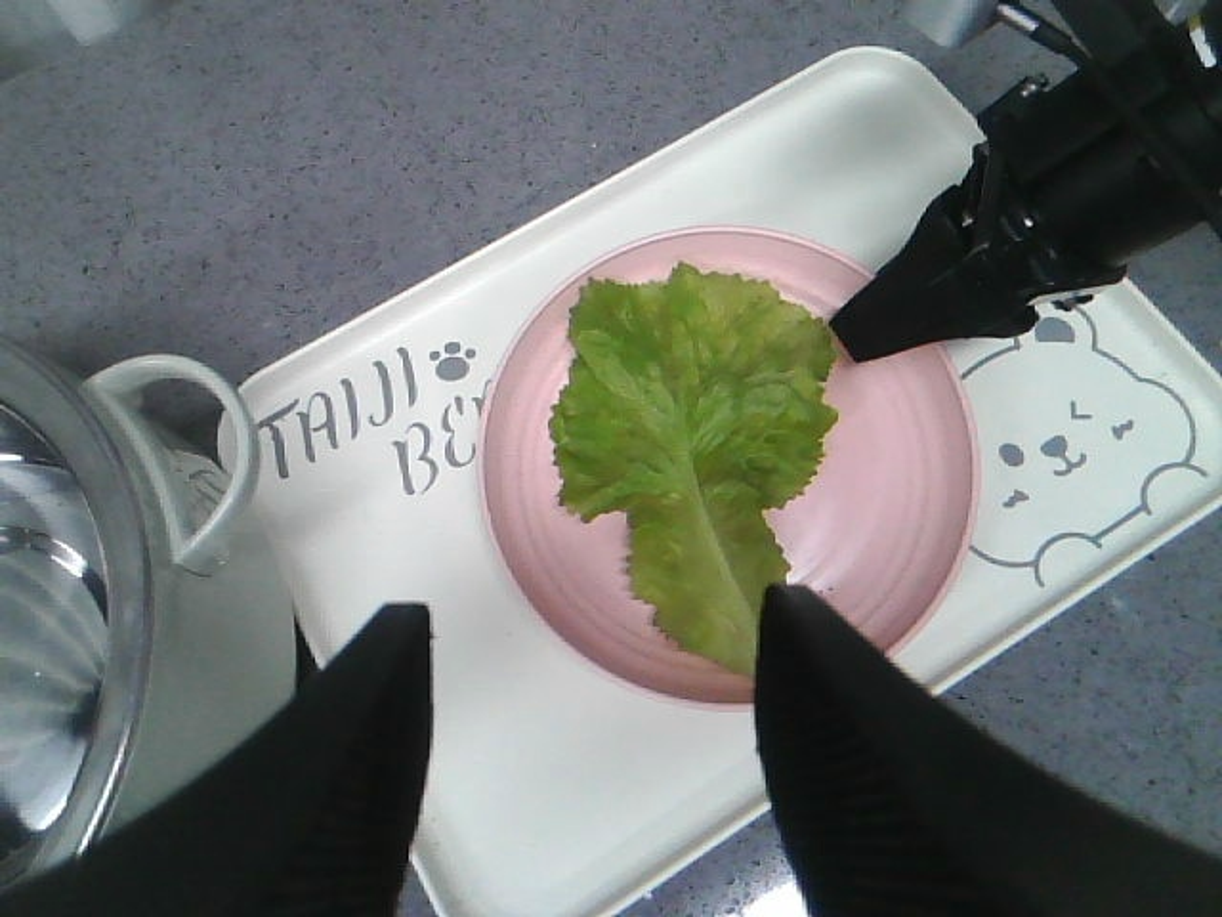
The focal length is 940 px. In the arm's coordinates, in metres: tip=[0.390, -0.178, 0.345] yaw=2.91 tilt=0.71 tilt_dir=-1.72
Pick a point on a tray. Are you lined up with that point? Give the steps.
Tray: at (579, 788)
Going straight down, the gripper lands at: (617, 710)
Error right in the image ≈ -0.015 m
Error up in the image ≈ -0.028 m
Image right, in the arm's axes = (cos(yaw), sin(yaw)) = (cos(2.91), sin(2.91)) = (-0.973, 0.230)
Image up, in the arm's axes = (-sin(yaw), cos(yaw)) = (-0.230, -0.973)
Move = error right × image right + error up × image up = -0.015 × (-0.973, 0.230) + (-0.028) × (-0.230, -0.973) = (0.021, 0.024) m
Goal = tip + move = (0.390, -0.178) + (0.021, 0.024) = (0.411, -0.154) m
Length of the move = √(0.021² + 0.024²) = 0.032 m
Lined up (within 0.02 m)? 0.032 ≥ 0.02, so no
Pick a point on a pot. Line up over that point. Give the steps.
Pot: at (149, 640)
Going straight down, the gripper lands at: (617, 710)
Error right in the image ≈ -0.127 m
Error up in the image ≈ 0.015 m
Image right, in the arm's axes = (cos(yaw), sin(yaw)) = (cos(2.91), sin(2.91)) = (-0.973, 0.230)
Image up, in the arm's axes = (-sin(yaw), cos(yaw)) = (-0.230, -0.973)
Move = error right × image right + error up × image up = -0.127 × (-0.973, 0.230) + 0.015 × (-0.230, -0.973) = (0.120, -0.044) m
Goal = tip + move = (0.390, -0.178) + (0.120, -0.044) = (0.510, -0.222) m
Length of the move = √(0.120² + (-0.044)²) = 0.128 m
Lined up already (within 0.02 m)? 0.128 ≥ 0.02, so no
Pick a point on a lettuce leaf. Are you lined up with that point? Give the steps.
Lettuce leaf: at (694, 419)
Going straight down, the gripper lands at: (617, 710)
Error right in the image ≈ 0.033 m
Error up in the image ≈ 0.114 m
Image right, in the arm's axes = (cos(yaw), sin(yaw)) = (cos(2.91), sin(2.91)) = (-0.973, 0.230)
Image up, in the arm's axes = (-sin(yaw), cos(yaw)) = (-0.230, -0.973)
Move = error right × image right + error up × image up = 0.033 × (-0.973, 0.230) + 0.114 × (-0.230, -0.973) = (-0.058, -0.103) m
Goal = tip + move = (0.390, -0.178) + (-0.058, -0.103) = (0.332, -0.281) m
Length of the move = √((-0.058)² + (-0.103)²) = 0.118 m
Lined up (within 0.02 m)? 0.118 ≥ 0.02, so no
